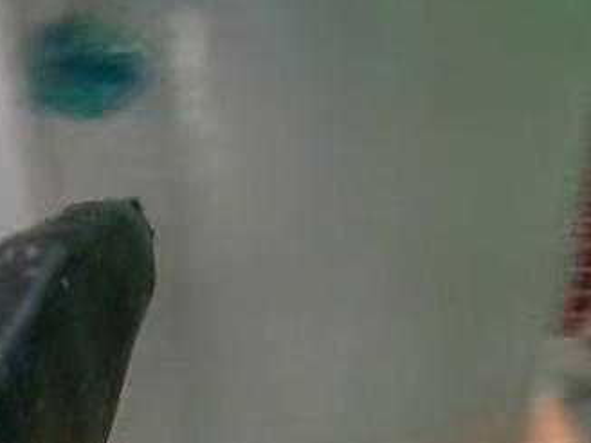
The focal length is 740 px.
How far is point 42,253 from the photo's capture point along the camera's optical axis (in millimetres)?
78

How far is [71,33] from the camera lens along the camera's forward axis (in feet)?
1.519

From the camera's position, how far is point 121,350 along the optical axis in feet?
0.308

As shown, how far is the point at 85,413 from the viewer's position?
0.082 m

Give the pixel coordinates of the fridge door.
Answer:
(352, 125)

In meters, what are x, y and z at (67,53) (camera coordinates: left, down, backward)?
(0.144, -0.107, -0.468)

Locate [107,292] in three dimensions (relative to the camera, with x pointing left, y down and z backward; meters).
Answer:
(0.022, 0.008, -0.087)

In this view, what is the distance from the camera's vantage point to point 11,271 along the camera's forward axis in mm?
75

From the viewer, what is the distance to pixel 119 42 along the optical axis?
47.2cm

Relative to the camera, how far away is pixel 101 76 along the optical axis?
0.481 m

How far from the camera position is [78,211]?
92 millimetres
